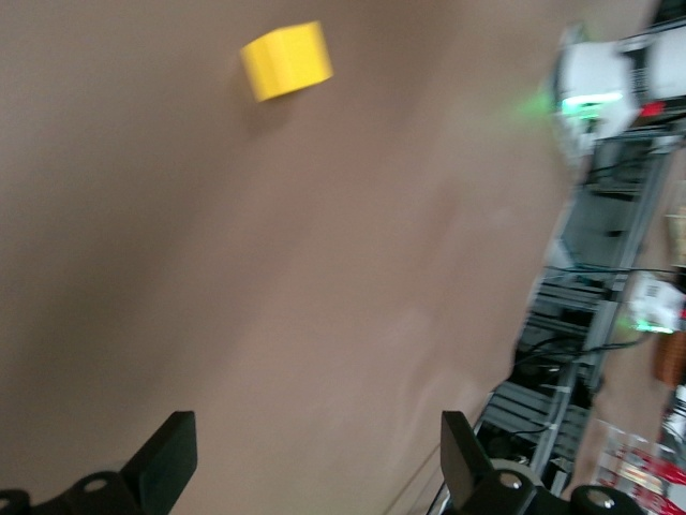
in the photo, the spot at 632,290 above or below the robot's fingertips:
above
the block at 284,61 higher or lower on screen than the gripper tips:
higher
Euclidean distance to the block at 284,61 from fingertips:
30.3 cm
